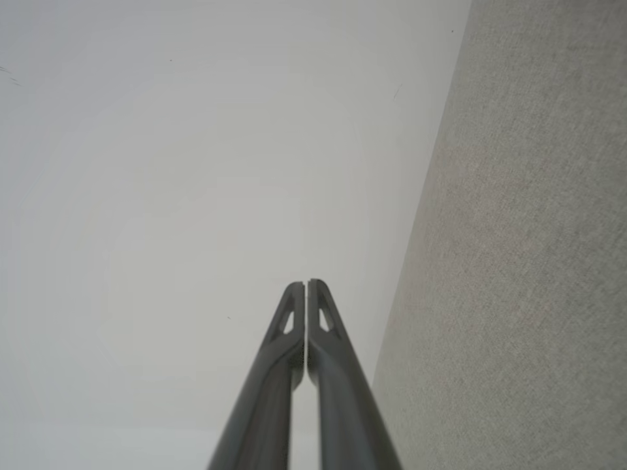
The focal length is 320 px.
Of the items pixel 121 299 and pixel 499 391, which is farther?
pixel 121 299

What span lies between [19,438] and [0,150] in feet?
2.724

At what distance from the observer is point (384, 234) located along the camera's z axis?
0.655m

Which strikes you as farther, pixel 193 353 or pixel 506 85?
pixel 193 353

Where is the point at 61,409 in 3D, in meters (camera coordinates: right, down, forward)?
(-0.667, 0.465, 0.810)

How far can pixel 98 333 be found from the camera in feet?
2.302

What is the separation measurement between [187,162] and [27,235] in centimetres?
35.1

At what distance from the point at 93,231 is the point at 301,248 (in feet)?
1.307

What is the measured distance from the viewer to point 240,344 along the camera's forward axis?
29.82 inches

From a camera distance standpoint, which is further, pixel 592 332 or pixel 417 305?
pixel 417 305

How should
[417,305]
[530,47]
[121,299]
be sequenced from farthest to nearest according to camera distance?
1. [121,299]
2. [417,305]
3. [530,47]

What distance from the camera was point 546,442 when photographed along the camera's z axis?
18.4 centimetres

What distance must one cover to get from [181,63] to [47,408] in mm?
941

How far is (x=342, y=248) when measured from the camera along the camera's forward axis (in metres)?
0.663

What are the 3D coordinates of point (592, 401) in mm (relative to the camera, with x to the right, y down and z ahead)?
(135, 81, 157)

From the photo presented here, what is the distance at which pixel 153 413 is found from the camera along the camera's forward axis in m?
0.846

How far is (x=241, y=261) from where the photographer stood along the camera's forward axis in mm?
655

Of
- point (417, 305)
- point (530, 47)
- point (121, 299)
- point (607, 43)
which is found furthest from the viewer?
point (121, 299)

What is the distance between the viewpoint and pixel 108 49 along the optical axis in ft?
1.498

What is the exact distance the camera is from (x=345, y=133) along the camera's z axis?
1.819 ft

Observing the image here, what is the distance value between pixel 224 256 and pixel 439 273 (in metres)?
0.441

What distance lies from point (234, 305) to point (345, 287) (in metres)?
0.246

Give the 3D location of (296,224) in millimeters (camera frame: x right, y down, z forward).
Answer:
(-34, -20, 628)
